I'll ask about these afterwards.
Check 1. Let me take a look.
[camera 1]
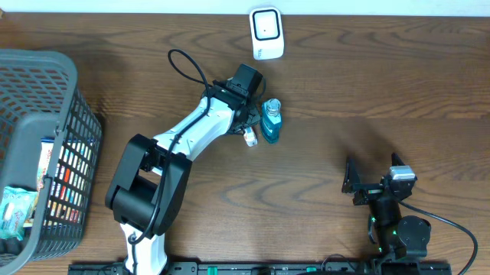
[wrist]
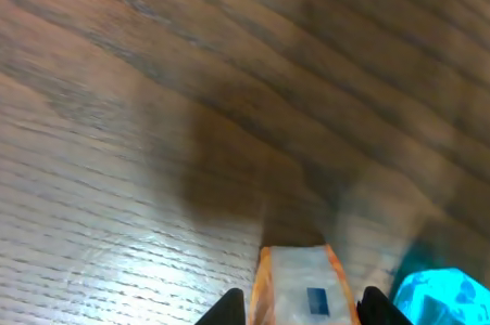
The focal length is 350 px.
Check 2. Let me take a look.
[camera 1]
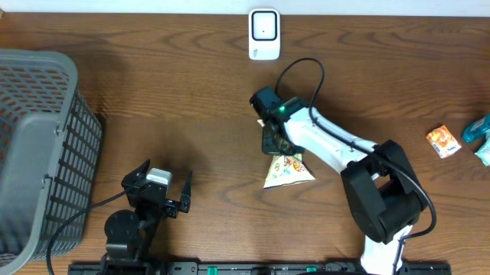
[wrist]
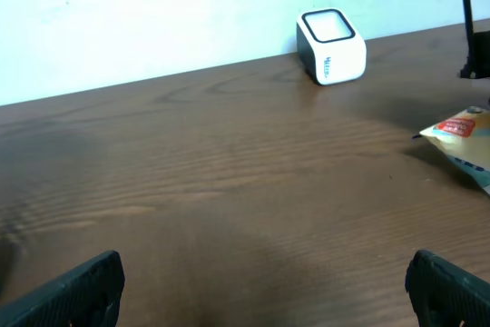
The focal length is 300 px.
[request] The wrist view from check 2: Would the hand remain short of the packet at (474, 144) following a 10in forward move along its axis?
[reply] No
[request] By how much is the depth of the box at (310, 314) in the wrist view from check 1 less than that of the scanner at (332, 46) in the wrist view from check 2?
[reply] 14.3in
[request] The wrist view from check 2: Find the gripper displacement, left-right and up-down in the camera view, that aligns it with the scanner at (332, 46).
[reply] Right by 4.2in / up by 1.5in
